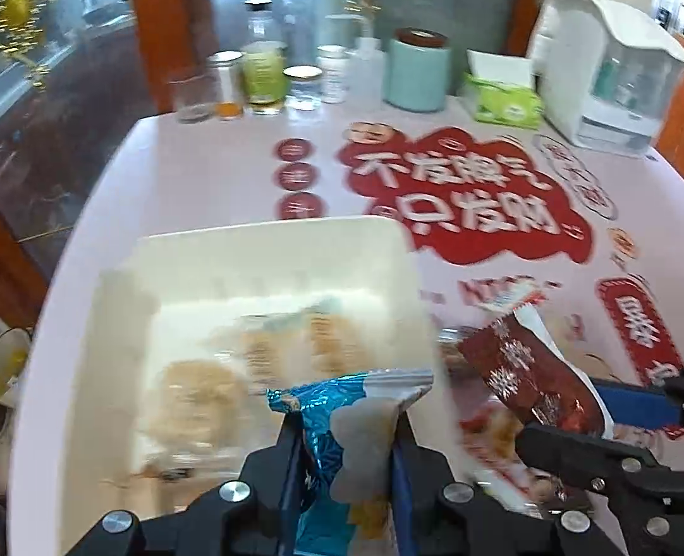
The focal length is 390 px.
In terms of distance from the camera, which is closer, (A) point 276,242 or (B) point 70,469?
(B) point 70,469

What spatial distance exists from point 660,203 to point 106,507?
0.868 metres

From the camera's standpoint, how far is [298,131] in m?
0.562

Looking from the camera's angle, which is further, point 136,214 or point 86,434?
point 136,214

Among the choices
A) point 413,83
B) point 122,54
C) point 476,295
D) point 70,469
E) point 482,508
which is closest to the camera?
point 482,508

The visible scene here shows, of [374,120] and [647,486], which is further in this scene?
[374,120]

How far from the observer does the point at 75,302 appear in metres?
0.355

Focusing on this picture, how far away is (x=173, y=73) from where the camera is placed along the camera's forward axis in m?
0.563

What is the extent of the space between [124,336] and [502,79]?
68.7 centimetres

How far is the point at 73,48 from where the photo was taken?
1262 millimetres

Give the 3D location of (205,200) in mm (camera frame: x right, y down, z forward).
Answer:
(-167, -98, 456)

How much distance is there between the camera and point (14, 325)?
37.19 inches

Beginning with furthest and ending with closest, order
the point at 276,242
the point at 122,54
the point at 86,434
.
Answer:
the point at 122,54
the point at 276,242
the point at 86,434

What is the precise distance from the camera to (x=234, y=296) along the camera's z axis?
351 millimetres

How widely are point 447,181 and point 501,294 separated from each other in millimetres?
186

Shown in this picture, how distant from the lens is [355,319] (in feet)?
1.129

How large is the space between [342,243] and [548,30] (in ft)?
2.004

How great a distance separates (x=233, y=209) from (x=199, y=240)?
154mm

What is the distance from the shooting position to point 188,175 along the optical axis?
0.492 metres

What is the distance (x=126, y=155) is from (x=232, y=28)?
28.4cm

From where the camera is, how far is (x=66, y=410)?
0.278 m

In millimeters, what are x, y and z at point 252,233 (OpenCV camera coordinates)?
(-71, -36, 303)

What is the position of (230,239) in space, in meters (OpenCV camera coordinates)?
(-0.089, -0.032, 0.304)
